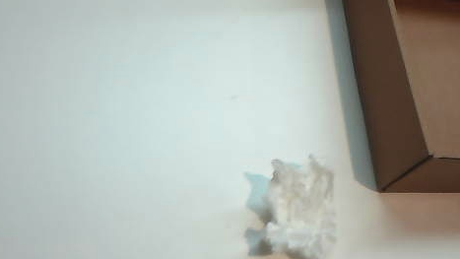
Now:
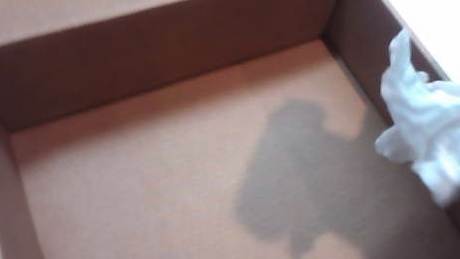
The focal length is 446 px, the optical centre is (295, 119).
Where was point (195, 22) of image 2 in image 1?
out of view
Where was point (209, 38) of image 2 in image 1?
out of view
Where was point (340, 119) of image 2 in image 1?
out of view
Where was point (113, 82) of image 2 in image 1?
out of view
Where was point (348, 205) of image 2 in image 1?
out of view
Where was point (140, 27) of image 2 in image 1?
out of view
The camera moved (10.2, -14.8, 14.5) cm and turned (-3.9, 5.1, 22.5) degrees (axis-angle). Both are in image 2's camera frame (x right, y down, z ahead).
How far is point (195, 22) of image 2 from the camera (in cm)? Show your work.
In image 1: out of view, so can't triangulate
Estimated depth ~ 22.7 cm
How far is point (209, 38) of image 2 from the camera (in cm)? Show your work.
In image 1: out of view, so can't triangulate
Estimated depth ~ 24.2 cm
